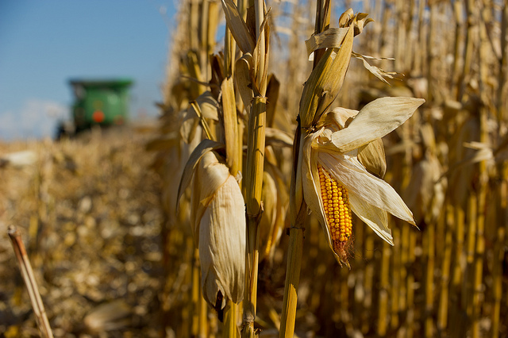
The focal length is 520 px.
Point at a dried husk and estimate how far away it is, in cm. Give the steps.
Pixel: (218, 230)
Edges: (210, 151), (223, 308)
Size in the image = √((223 - 210)² + (308 - 151)²) = 158 px
Real size ≈ 24.6 cm
Distance from the camera = focal length · real size / size in the image = 520 · 24.6 / 158 = 81.0 cm
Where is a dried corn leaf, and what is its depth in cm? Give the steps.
Pixel: (325, 82)
Edges: (302, 126), (352, 29)
Size in the image = √((352 - 302)² + (126 - 29)²) = 109 px
Real size ≈ 16.1 cm
Distance from the camera = focal length · real size / size in the image = 520 · 16.1 / 109 = 76.8 cm
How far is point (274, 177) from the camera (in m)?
1.023
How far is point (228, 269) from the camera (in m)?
0.799
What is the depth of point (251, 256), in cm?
83.4
